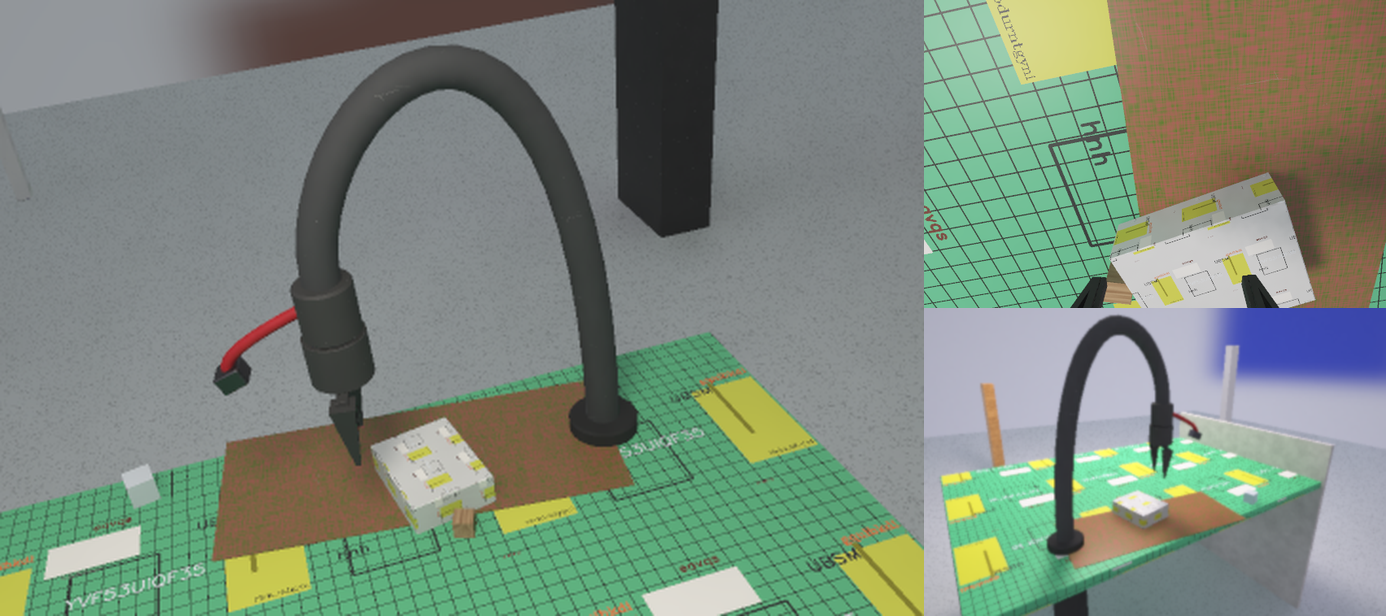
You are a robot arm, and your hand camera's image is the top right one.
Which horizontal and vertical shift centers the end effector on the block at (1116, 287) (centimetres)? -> 5.1 to the left, then 10.0 down
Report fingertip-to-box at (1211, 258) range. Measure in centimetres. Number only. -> 8.8
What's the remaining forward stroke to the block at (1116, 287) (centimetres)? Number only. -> 8.7
